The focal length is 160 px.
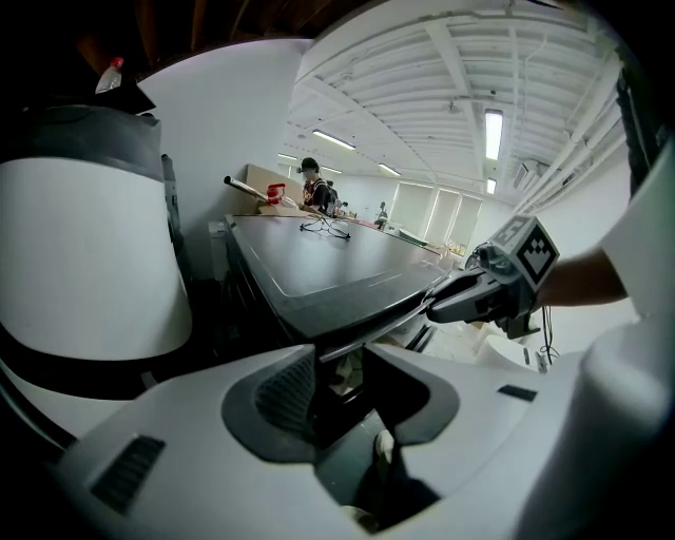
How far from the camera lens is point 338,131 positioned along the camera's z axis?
120.76 inches

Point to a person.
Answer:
[313, 190]

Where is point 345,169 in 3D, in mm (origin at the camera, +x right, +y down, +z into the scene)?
(262, -3635, 5242)

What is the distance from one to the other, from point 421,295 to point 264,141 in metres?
1.603

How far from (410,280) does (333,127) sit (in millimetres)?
4162

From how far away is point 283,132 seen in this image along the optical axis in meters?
1.131

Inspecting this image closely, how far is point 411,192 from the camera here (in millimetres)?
5276

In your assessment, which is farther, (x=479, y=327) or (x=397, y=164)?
(x=397, y=164)

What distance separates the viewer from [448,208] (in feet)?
15.792

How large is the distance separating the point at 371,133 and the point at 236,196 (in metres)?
3.353

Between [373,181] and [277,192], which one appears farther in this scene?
[373,181]

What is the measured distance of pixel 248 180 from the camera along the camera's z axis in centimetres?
106.4

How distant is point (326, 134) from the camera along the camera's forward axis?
2.827 m

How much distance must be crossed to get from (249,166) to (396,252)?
54.13 inches

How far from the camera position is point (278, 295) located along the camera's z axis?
15.1cm

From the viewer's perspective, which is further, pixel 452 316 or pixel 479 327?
pixel 479 327

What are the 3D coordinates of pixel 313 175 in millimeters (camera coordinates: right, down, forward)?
(-340, -1297, 2011)

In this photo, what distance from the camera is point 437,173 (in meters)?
4.029
